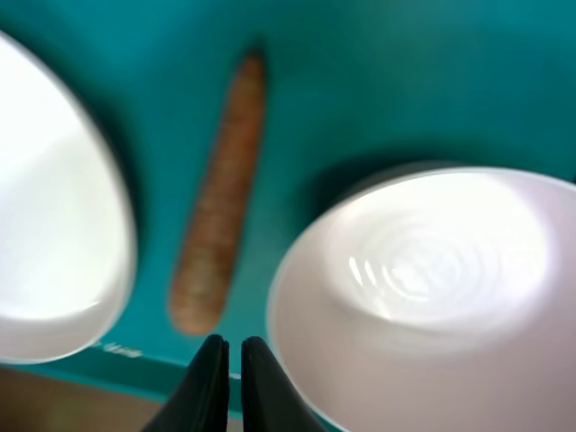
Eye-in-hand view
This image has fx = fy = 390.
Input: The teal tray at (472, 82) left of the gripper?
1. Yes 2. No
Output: 2
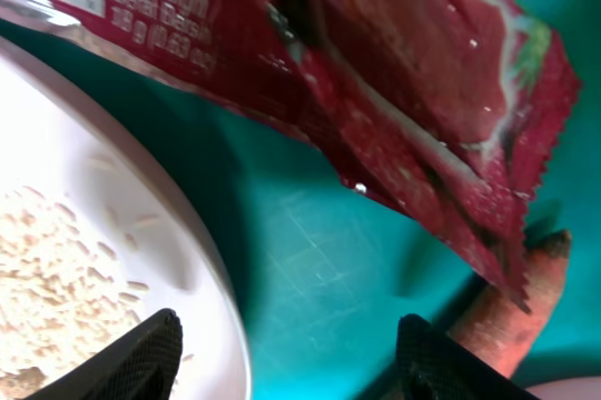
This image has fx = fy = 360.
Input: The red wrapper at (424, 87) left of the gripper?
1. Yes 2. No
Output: 2
